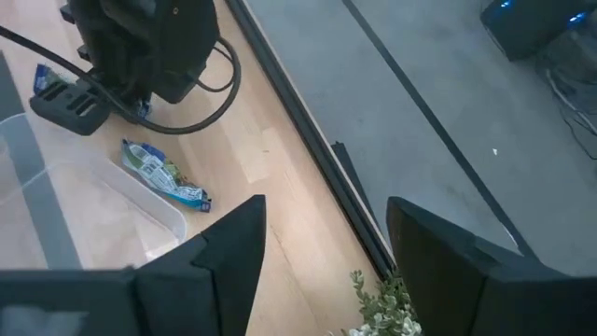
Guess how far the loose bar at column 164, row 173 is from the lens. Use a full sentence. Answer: Looking through the camera, the loose bar at column 164, row 173 is about 0.358 m away.
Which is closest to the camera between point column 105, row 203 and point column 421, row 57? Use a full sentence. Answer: Comparing how far point column 105, row 203 and point column 421, row 57 are from the camera, the nearer is point column 105, row 203.
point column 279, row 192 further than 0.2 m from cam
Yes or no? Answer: yes
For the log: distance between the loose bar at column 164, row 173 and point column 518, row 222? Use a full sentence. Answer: Measured point to point, the loose bar at column 164, row 173 and point column 518, row 222 are 1.865 m apart.
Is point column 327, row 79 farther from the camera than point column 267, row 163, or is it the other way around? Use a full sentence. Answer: Of point column 327, row 79 and point column 267, row 163, the more remote from the camera is point column 327, row 79.
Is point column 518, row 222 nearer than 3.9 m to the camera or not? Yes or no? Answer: yes
